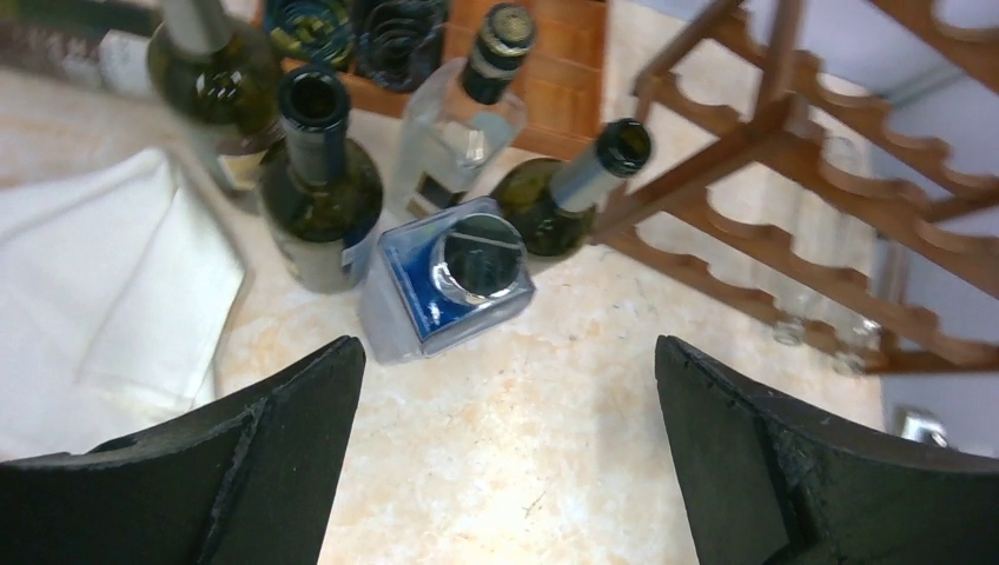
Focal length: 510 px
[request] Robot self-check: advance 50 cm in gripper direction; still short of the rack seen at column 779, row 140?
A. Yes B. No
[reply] B
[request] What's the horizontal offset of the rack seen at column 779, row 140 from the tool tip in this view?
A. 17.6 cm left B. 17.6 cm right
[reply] B
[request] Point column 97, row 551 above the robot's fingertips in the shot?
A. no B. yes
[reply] A
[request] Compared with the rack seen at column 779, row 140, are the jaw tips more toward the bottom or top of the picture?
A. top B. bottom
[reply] B
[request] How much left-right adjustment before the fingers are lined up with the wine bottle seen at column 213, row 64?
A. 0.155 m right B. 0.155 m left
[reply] B
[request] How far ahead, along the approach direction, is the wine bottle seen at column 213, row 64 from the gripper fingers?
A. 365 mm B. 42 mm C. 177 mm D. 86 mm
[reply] C
